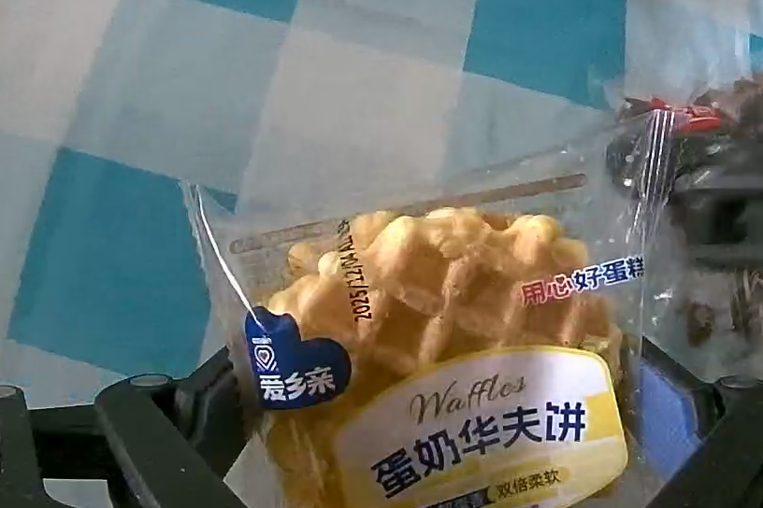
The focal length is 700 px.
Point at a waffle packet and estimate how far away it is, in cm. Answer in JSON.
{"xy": [432, 354], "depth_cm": 12.0}
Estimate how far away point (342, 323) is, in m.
0.12
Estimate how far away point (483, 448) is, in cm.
11.7
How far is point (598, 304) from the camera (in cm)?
13.0
